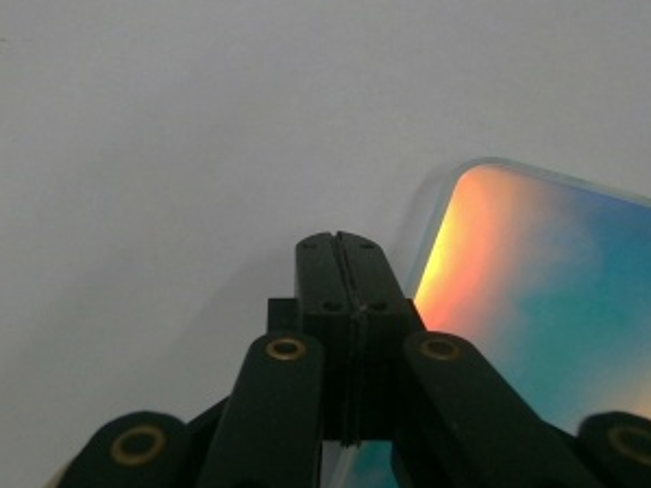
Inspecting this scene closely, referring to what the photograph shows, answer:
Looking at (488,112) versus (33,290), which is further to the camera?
(488,112)

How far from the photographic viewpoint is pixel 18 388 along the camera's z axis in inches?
4.09

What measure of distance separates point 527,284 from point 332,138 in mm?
63

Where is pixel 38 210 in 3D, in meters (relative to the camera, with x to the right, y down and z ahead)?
(-0.079, -0.009, 0.123)

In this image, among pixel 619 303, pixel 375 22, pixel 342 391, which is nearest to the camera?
pixel 342 391

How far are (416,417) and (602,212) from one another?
0.069 m

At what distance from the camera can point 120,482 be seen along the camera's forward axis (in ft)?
0.160

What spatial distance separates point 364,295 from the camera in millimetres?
79

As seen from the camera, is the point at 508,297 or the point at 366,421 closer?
the point at 366,421

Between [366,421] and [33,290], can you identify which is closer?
[366,421]

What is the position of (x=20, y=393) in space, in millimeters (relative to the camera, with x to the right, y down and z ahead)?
(-71, 35, 103)

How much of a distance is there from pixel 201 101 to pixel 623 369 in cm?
12.2

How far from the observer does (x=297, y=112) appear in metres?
0.135

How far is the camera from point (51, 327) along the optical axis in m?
0.110

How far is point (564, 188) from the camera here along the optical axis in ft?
0.370

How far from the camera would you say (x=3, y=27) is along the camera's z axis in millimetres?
153

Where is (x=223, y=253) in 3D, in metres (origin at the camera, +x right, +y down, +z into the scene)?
(-0.026, 0.002, 0.118)

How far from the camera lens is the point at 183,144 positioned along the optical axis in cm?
13.1

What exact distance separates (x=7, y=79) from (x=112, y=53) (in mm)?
35

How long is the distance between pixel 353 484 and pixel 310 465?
1.60 inches

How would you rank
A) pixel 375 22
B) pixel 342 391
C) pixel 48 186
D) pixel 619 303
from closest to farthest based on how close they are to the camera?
pixel 342 391 → pixel 619 303 → pixel 48 186 → pixel 375 22

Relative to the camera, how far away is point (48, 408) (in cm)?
10.2

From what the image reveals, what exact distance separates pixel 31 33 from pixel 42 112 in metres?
0.036
